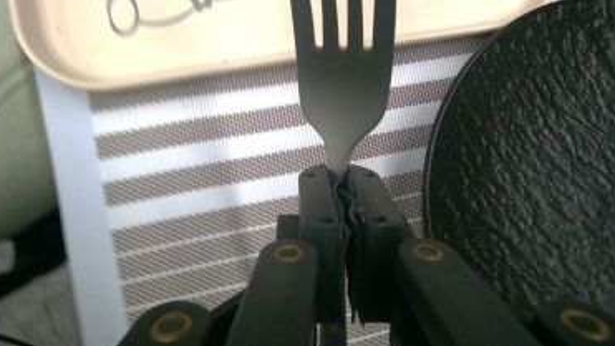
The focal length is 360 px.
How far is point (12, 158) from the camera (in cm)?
22.9
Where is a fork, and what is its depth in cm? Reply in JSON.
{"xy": [342, 73], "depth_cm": 10.3}
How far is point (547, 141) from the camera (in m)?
0.187
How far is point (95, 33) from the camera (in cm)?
16.9
